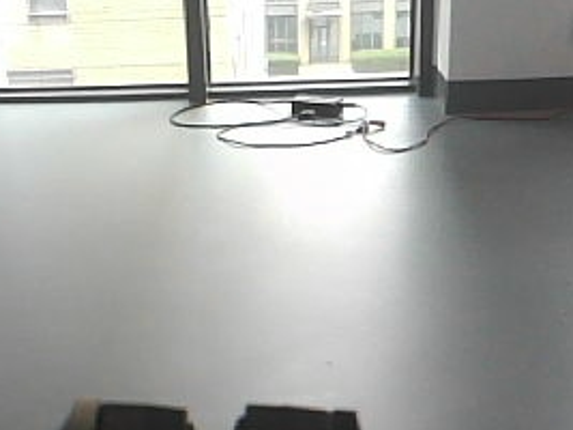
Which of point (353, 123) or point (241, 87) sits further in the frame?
point (241, 87)

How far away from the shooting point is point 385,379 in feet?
6.265

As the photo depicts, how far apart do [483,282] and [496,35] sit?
1468 mm

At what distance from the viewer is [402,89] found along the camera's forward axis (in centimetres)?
387.4

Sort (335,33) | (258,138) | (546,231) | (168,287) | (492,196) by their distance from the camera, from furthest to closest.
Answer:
(335,33) > (258,138) > (492,196) > (546,231) > (168,287)

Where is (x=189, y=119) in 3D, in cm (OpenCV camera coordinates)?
(-33.0, -32.8, 364.0)

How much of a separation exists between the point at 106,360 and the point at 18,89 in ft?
7.159

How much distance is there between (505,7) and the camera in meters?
3.509

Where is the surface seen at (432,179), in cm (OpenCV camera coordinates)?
(39.3, -9.5, 293.6)

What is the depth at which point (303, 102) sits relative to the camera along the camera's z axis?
3684 mm

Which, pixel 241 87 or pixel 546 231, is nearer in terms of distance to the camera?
pixel 546 231

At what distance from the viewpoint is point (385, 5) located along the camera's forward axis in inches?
150.38

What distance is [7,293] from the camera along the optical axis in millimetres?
2314

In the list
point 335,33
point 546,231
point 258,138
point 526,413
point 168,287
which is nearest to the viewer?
point 526,413

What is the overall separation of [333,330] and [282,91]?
1934 millimetres

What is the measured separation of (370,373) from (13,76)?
8.089 ft

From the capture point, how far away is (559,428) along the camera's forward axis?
1752 mm

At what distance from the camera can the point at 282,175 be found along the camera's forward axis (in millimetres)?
3023

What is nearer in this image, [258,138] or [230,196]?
[230,196]

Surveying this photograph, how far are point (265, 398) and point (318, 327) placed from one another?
0.284 m

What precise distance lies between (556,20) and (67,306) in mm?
2011

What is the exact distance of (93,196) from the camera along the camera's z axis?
2.899 metres

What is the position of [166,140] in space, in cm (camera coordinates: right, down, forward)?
(-38.3, -23.7, 338.3)
